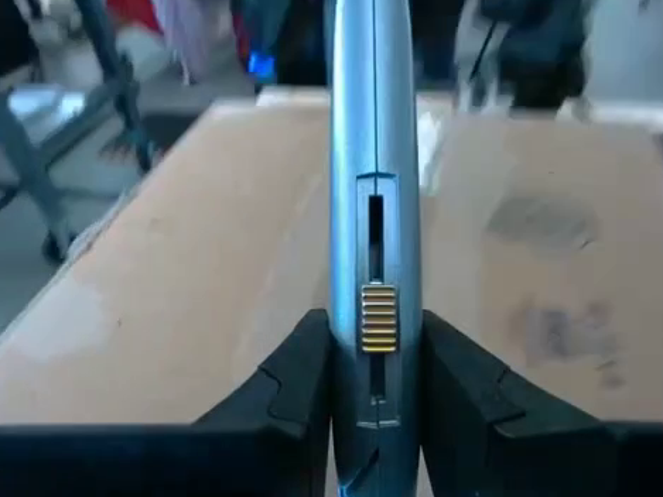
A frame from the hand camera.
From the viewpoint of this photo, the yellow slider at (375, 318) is 0.083 m away.
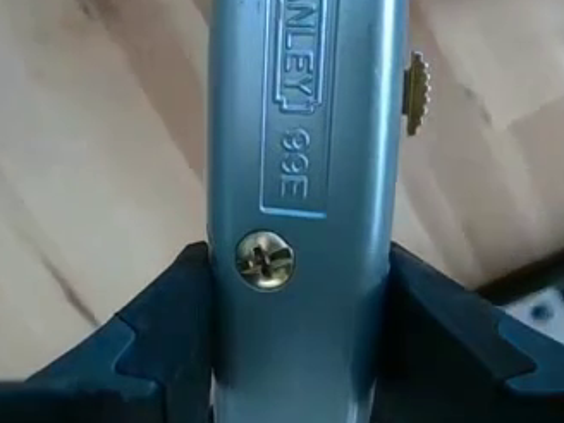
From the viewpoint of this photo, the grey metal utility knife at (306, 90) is 0.083 m away.
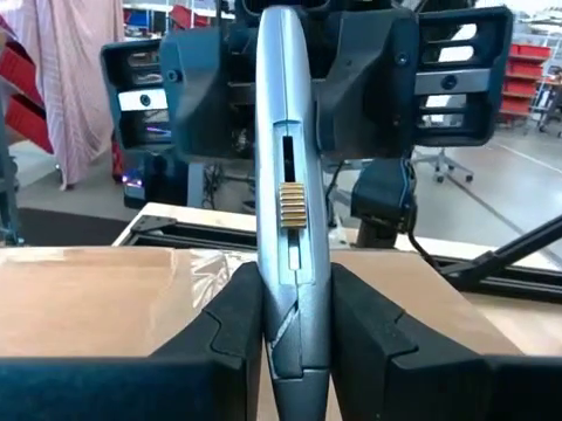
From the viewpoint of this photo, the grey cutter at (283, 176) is 0.103 m away.
